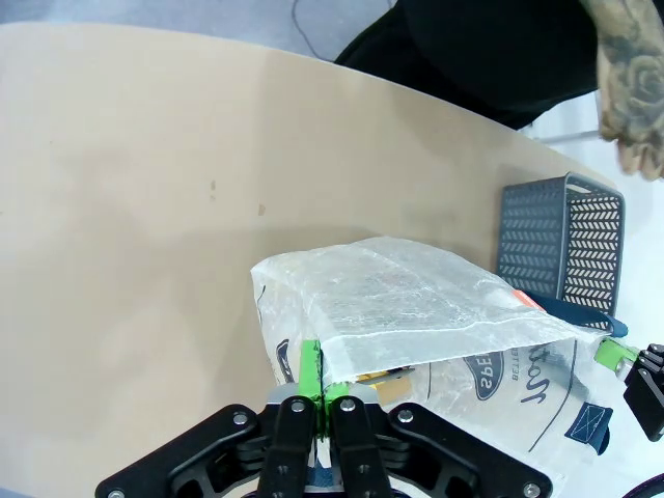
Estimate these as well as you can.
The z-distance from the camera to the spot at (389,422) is 10.3 cm.
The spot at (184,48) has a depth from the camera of 25.3 cm.
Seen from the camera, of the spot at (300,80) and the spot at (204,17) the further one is the spot at (204,17).
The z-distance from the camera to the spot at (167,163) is 26.0 cm.
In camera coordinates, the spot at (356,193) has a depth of 33.5 cm.
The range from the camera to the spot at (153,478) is 7.6 cm.
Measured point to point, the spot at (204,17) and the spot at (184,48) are 88.3 cm apart.
